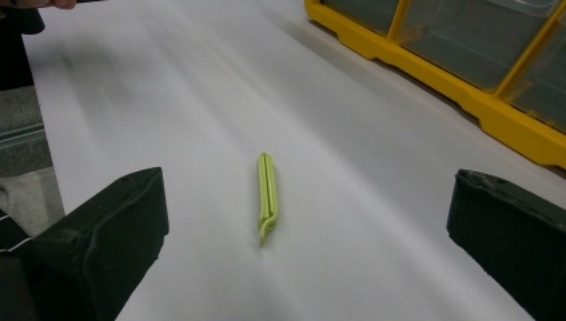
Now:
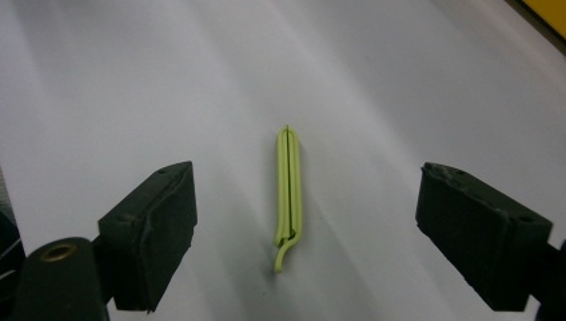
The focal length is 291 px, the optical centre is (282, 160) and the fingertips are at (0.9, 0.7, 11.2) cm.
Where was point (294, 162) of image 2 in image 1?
[270, 171]
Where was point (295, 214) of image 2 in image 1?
[273, 202]
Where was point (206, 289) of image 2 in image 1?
[199, 266]
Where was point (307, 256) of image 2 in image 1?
[285, 236]
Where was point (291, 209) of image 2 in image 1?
[269, 199]
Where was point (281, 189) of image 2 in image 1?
[262, 188]
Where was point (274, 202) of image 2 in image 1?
[257, 200]
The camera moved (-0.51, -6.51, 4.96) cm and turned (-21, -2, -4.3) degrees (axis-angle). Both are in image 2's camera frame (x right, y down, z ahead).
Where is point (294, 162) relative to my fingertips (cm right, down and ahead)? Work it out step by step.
Match in image 1: (270, 171)
Lens distortion: small
Without the rotation = (270, 171) rotated by (21, 2, 4.3) degrees = (283, 60)
Disparity in y = 60 - 162 = -102 px
Pixels from centre = 60 - 160 = -100 px
Depth = (focal length * move down - pixels from centre * move ahead) / disparity = (291 * (-6.51) - (-100) * 4.96) / (-102) = (-1894.41 - (-496)) / (-102) = -1398.41 / (-102) = 13.7 cm
Right of the camera = (x - centre x) * depth / focal length = (294 - 282) * 13.7 / 291 = 0.6 cm
Down from the camera = (y - centre y) * depth / focal length = (162 - 160) * 13.7 / 291 = 0.1 cm
From the fingertips = (right, down, depth) - fingertips = (0.6, 0.1, 13.7) - (0.9, 0.7, 11.2) = (-0.3, -0.6, 2.5) cm
Between the fingers? no
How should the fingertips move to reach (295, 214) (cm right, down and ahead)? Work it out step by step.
Match in image 1: (273, 202)
Lens distortion: small
Without the rotation = (273, 202) rotated by (21, 2, 4.3) degrees = (284, 94)
Disparity in y = 94 - 214 = -120 px
Pixels from centre = 94 - 160 = -66 px
Depth = (focal length * move down - pixels from centre * move ahead) / disparity = (291 * (-6.51) - (-66) * 4.96) / (-120) = (-1894.41 - (-327.36)) / (-120) = -1567.05 / (-120) = 13.1 cm
Right of the camera = (x - centre x) * depth / focal length = (295 - 282) * 13.1 / 291 = 0.6 cm
Down from the camera = (y - centre y) * depth / focal length = (214 - 160) * 13.1 / 291 = 2.4 cm
From the fingertips = (right, down, depth) - fingertips = (0.6, 2.4, 13.1) - (0.9, 0.7, 11.2) = (-0.3, 1.7, 1.9) cm
Between the fingers? no
